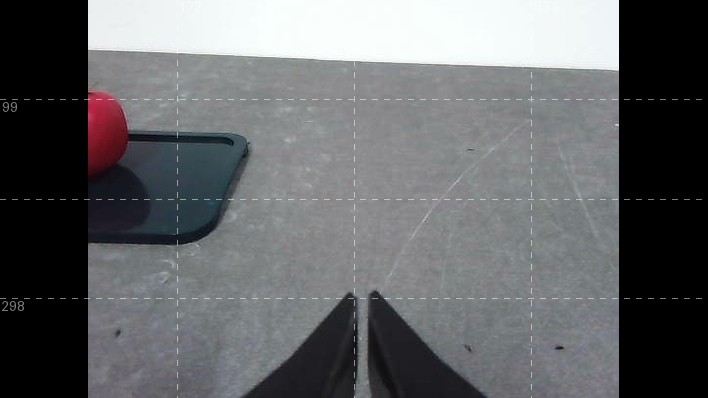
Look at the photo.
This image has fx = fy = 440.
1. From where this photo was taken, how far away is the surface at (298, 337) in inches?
9.9 inches or so.
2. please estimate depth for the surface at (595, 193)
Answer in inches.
I'd estimate 15.5 inches.
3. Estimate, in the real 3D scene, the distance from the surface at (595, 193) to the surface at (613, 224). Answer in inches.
approx 1.8 inches
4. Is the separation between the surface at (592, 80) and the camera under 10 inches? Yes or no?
no
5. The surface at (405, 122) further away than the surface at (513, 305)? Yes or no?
yes
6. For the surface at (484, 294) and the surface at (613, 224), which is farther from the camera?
The surface at (613, 224) is the farther one.
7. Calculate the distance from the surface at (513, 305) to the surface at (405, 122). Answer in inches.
~10.9 inches
